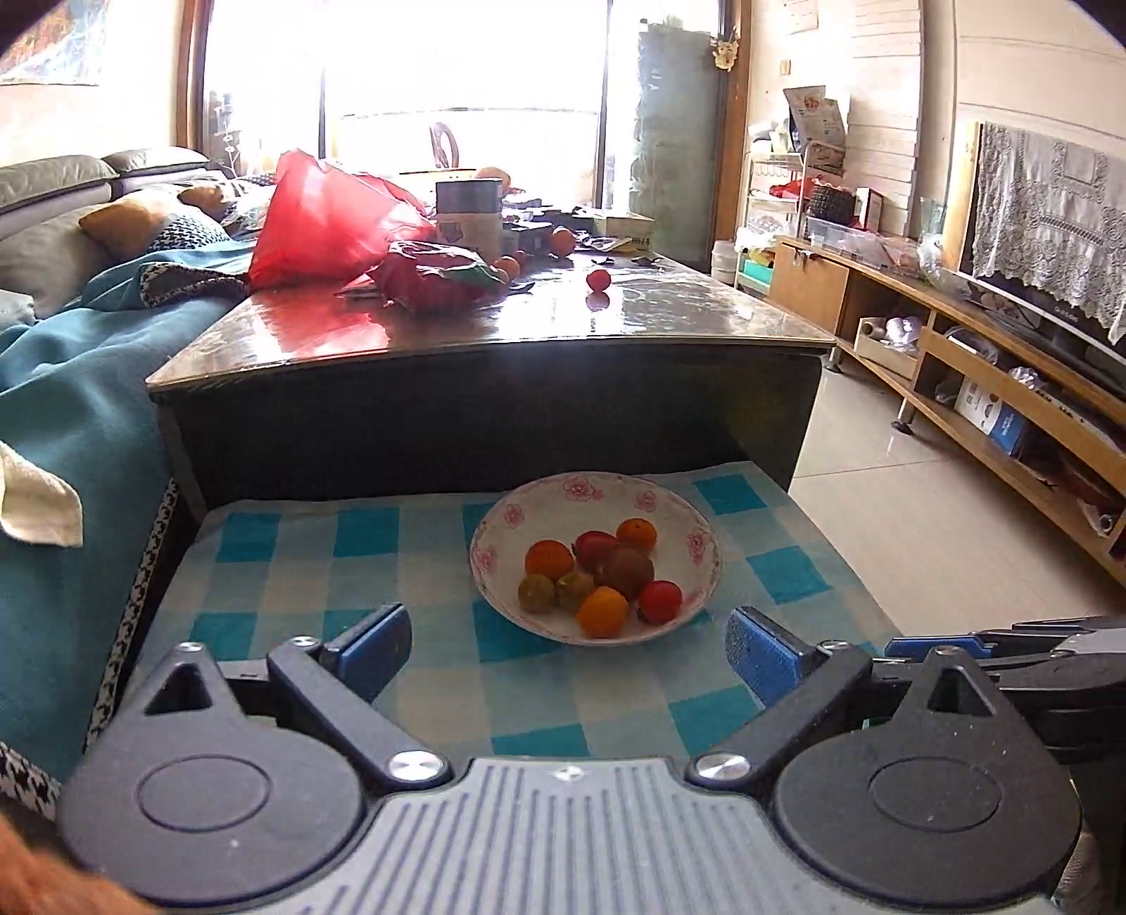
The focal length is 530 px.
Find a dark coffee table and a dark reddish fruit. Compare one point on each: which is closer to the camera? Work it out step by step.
Dark coffee table: pixel (634, 331), depth ≈ 42.1 cm
Dark reddish fruit: pixel (627, 571), depth ≈ 34.4 cm
Compare the depths: 34.4 < 42.1
Closer to the camera: dark reddish fruit
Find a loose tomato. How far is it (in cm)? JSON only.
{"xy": [597, 280], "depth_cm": 54.1}
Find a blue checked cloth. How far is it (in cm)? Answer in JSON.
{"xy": [317, 599], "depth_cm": 35.8}
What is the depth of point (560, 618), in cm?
34.9
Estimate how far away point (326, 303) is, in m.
0.507
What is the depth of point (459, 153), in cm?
239.9
